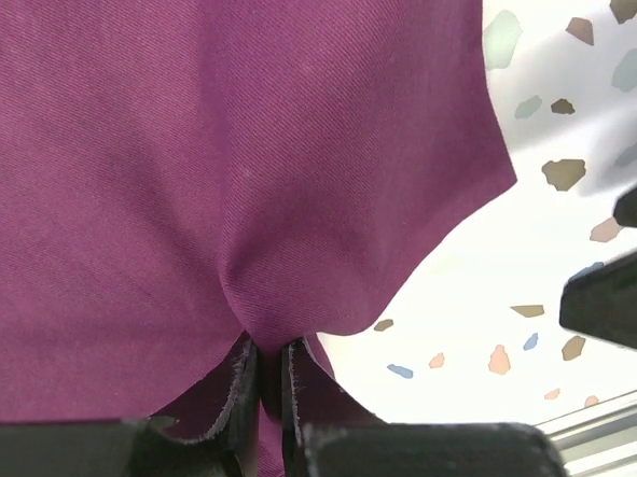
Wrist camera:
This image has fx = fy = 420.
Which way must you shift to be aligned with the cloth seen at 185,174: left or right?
left
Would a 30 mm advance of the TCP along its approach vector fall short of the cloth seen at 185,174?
Yes
